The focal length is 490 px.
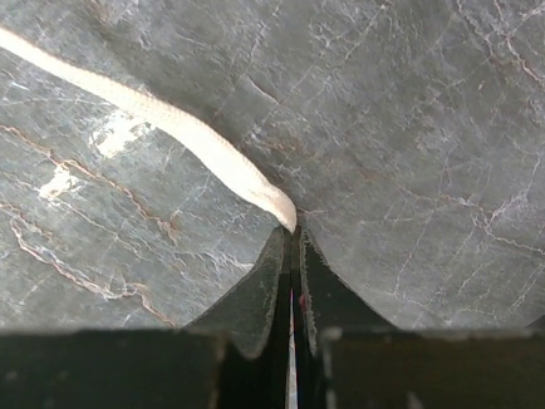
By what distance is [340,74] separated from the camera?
0.130 meters

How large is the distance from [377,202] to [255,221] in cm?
3.8

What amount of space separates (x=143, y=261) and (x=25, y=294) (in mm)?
38

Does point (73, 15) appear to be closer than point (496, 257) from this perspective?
Yes

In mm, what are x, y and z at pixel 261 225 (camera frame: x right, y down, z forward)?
(-3, 6, 151)

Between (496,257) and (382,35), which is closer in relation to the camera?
(382,35)

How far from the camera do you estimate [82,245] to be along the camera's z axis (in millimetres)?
149

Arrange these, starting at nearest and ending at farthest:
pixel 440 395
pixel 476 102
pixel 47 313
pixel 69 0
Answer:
1. pixel 440 395
2. pixel 69 0
3. pixel 476 102
4. pixel 47 313

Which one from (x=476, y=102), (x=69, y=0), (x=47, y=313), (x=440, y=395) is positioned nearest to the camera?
(x=440, y=395)

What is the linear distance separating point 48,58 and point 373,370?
11.9cm

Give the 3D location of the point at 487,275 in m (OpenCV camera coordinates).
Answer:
(0.075, 0.025, 0.169)

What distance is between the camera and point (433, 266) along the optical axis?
16.5 cm

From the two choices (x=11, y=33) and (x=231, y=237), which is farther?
(x=231, y=237)

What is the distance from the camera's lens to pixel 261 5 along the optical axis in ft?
0.393

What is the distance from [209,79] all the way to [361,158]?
49 mm

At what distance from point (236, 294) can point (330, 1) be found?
76mm

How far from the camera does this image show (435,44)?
12.8 centimetres

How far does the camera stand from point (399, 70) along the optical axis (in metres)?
0.131

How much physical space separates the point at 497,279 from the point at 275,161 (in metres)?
0.092

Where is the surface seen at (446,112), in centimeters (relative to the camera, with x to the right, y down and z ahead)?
(5.0, -2.7, 13.8)

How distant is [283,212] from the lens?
150mm

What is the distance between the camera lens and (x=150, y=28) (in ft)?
0.395

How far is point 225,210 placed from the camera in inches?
5.81
